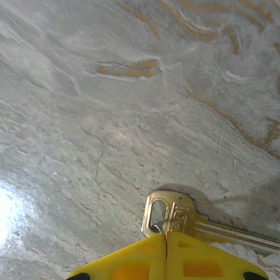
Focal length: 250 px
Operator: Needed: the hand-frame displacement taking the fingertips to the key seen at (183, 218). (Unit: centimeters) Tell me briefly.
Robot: Go 0.7 cm right, 0.7 cm up and 0.7 cm forward.
